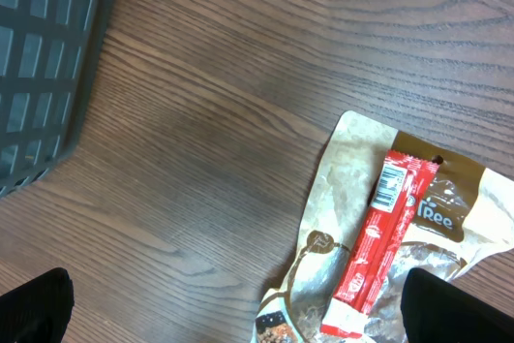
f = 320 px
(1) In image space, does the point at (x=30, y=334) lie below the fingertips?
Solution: yes
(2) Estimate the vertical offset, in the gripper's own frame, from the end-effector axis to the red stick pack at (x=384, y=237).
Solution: 0.069 m down
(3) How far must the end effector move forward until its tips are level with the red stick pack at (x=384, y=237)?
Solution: 0.114 m
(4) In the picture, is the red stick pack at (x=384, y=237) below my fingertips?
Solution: no
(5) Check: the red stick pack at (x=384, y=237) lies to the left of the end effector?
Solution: no
